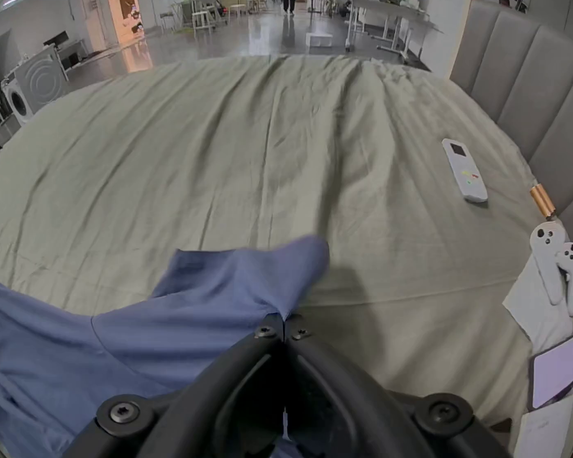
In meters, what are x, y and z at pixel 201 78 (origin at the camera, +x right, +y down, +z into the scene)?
(-0.227, -0.394, 0.503)

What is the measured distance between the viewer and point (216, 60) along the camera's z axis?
602mm

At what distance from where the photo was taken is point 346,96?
42.7 cm

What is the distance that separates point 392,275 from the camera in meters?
0.222

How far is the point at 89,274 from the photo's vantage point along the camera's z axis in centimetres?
21.3

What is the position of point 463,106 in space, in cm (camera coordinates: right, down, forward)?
(48.4, -32.5, 45.3)

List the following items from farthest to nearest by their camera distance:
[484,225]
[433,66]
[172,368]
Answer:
[433,66], [484,225], [172,368]

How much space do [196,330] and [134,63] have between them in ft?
13.949

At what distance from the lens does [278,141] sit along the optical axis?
0.336 metres

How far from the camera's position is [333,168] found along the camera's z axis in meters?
0.302

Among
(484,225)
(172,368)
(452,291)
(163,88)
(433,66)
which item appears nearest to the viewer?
(172,368)

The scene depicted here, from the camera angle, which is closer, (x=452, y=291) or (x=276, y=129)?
(x=452, y=291)

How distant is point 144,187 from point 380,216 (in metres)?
0.318

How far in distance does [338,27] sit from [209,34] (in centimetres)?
246.6

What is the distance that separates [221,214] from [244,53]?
2.867 metres

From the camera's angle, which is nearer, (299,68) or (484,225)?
(484,225)

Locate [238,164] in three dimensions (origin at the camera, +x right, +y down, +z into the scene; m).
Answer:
(-0.067, -0.089, 0.309)

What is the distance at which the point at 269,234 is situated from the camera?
0.250 m

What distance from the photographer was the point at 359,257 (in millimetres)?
234

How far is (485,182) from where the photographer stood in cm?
29.9

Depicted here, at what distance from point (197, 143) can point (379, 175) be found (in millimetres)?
280

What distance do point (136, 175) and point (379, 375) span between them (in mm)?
397

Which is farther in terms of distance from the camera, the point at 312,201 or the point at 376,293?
the point at 312,201
